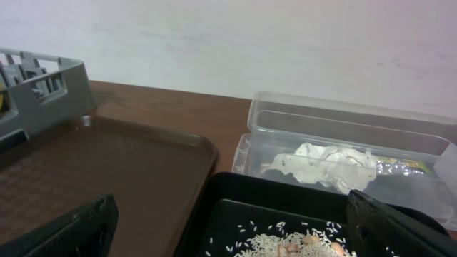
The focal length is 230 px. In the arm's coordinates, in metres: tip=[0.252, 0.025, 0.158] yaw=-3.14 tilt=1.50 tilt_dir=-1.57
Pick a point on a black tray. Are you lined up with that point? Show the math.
Black tray: at (241, 199)
Where the gripper would land if lowered straight down: below the picture
Error right in the picture ≈ 0.027 m
Error up in the picture ≈ 0.160 m
Picture right, in the arm's axes = (cos(yaw), sin(yaw)) = (cos(-3.14), sin(-3.14)) = (-1.000, -0.002)
Picture up, in the arm's axes = (-sin(yaw), cos(yaw)) = (0.002, -1.000)
Move = error right · picture right + error up · picture up = 0.027 · (-1.000, -0.002) + 0.160 · (0.002, -1.000) = (-0.027, -0.160) m
New position = tip + move = (0.252, 0.025) + (-0.027, -0.160) = (0.225, -0.135) m
Length of the move = √((-0.027)² + (-0.160)²) = 0.162 m
Lined up (within 0.02 m)? 0.162 ≥ 0.02, so no
